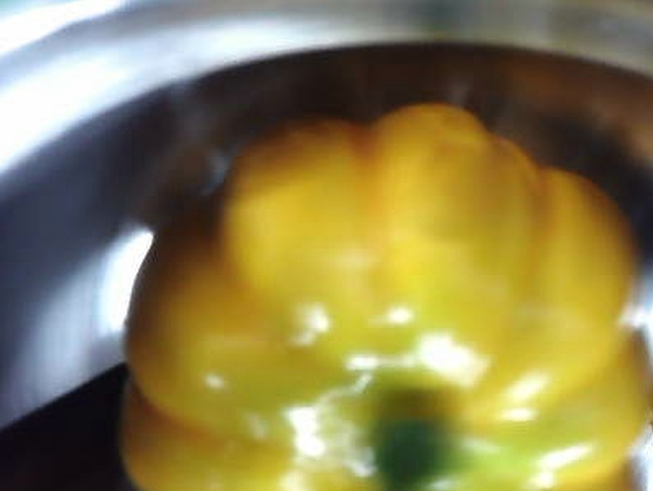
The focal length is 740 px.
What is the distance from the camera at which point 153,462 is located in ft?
0.318

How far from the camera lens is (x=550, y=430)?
89 mm

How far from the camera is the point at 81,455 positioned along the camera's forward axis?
4.26 inches

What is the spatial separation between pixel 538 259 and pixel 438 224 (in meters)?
0.014

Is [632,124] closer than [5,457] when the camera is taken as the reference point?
No

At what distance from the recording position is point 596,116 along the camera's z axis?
140 mm

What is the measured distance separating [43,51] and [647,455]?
0.126 meters

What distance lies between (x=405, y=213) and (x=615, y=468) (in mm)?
42

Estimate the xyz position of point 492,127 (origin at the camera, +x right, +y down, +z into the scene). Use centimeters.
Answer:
(3.2, -2.3, 14.2)

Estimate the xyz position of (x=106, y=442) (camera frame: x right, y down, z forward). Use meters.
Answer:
(-0.032, 0.029, 0.114)

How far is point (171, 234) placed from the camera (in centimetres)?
10.0

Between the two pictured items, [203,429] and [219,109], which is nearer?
[203,429]

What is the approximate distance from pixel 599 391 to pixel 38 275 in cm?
10.7

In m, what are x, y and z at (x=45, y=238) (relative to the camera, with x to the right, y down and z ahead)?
(-0.053, -0.002, 0.147)

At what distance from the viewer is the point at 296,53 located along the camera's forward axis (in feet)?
0.456

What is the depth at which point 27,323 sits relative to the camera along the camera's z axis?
14.9 centimetres

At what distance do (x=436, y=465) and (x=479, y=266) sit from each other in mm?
26

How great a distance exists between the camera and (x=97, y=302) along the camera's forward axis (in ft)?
0.503

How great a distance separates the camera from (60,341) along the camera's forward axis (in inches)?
5.99

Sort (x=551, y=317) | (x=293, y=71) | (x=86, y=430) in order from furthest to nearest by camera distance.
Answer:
1. (x=293, y=71)
2. (x=86, y=430)
3. (x=551, y=317)

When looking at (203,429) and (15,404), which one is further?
(15,404)

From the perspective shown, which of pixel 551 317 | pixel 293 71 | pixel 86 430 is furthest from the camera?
pixel 293 71

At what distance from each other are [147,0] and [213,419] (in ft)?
0.255
